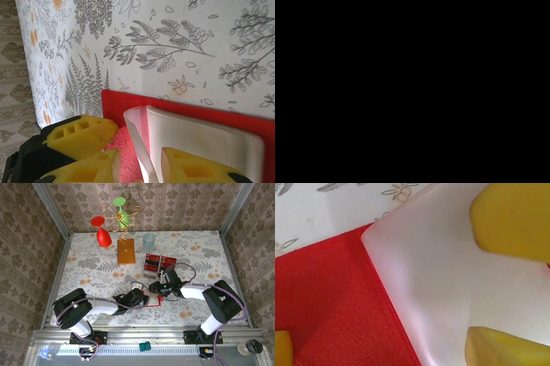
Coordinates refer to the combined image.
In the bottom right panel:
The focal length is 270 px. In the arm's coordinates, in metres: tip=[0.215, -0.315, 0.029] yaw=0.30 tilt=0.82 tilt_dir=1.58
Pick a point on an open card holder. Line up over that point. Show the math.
Open card holder: at (322, 305)
Spot straight below the gripper: (369, 341)
Gap right in the image ≈ -0.019 m
Gap up in the image ≈ 0.014 m
Image right, in the arm's axes = (cos(yaw), sin(yaw)) = (cos(0.30), sin(0.30)) = (0.955, 0.296)
Image up, in the arm's axes = (-sin(yaw), cos(yaw)) = (-0.296, 0.955)
Move = gap right * image right + gap up * image up = -0.019 * (0.955, 0.296) + 0.014 * (-0.296, 0.955) = (-0.022, 0.008) m
New position = tip + move = (0.215, -0.315) + (-0.022, 0.008) = (0.193, -0.307) m
Length of the move = sqrt((-0.022)^2 + 0.008^2) = 0.023 m
Lined up before moving (within 0.02 m)? 0.023 >= 0.02, so no
